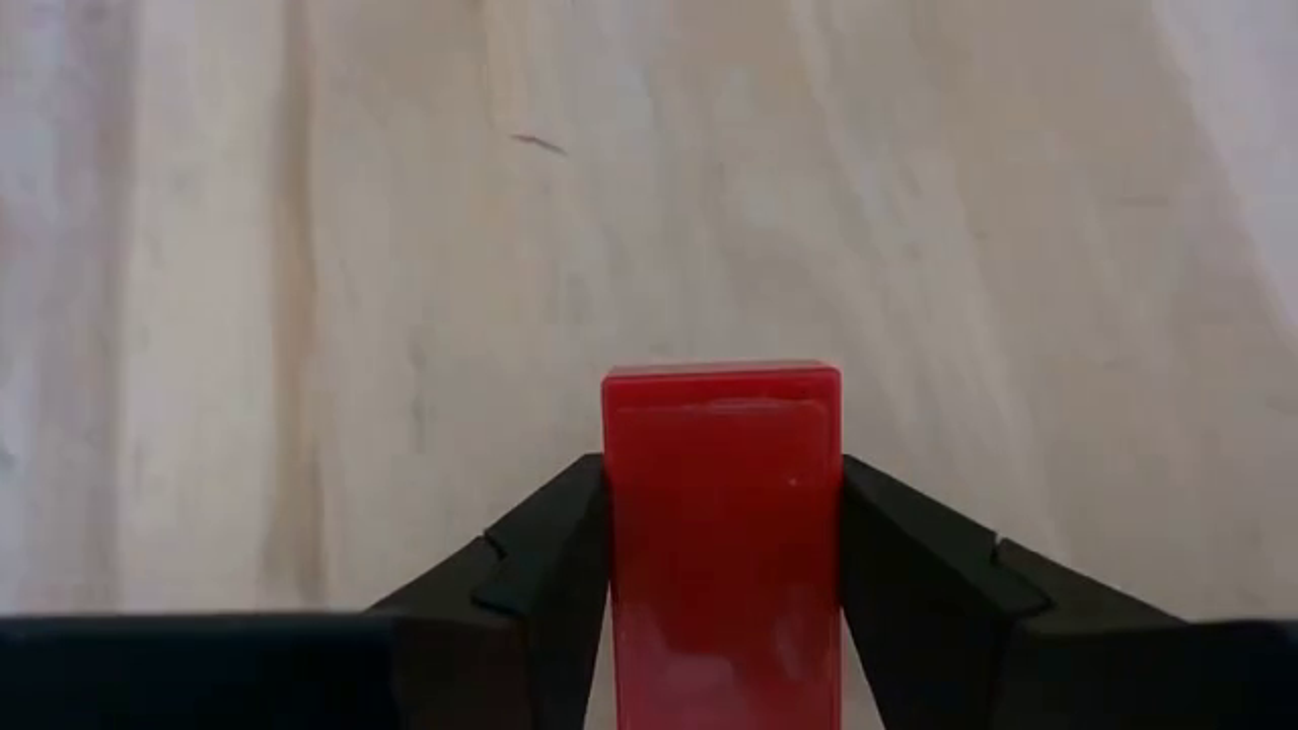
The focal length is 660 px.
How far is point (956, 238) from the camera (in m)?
0.130
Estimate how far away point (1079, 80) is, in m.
0.134
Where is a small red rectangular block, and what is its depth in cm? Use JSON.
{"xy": [723, 453], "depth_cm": 9.3}
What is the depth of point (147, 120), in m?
0.164
